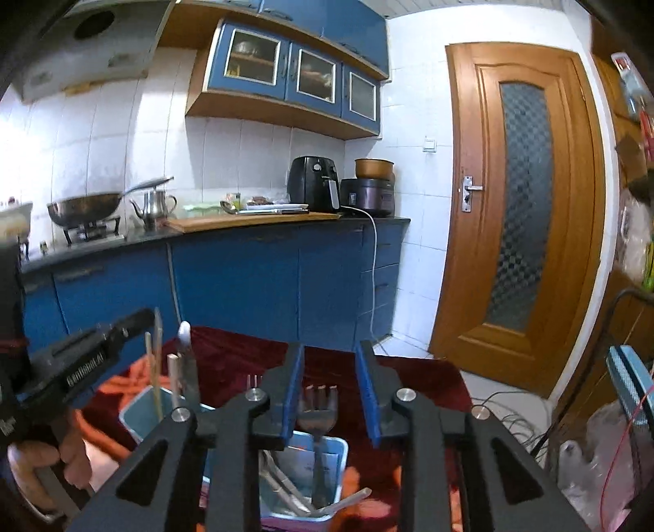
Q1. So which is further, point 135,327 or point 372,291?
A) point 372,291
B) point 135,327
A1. A) point 372,291

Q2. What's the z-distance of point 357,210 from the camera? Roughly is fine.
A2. 4 feet

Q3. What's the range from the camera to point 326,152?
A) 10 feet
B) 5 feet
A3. B) 5 feet

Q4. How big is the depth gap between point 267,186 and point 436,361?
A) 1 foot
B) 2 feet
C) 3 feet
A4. C) 3 feet

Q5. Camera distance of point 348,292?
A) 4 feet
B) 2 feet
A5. A) 4 feet

